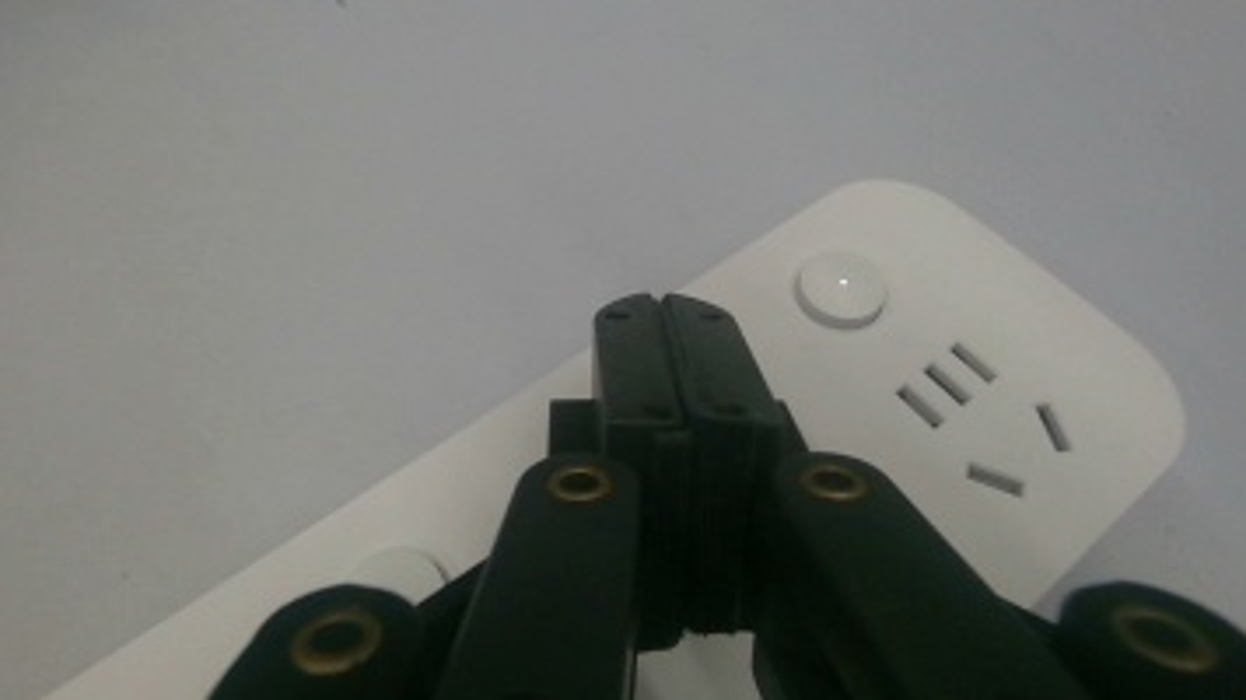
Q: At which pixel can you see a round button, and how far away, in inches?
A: (845, 285), 5 in
